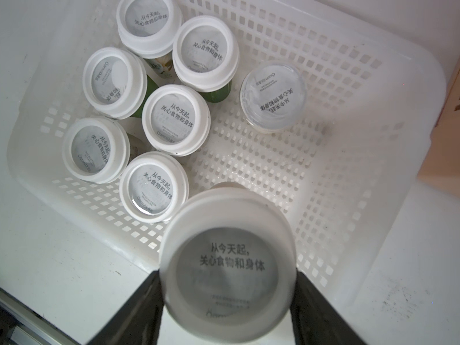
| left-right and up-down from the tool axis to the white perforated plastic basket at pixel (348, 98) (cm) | 14.3 to the right, 5.8 up |
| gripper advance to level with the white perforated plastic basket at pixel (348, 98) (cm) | 17.3 |
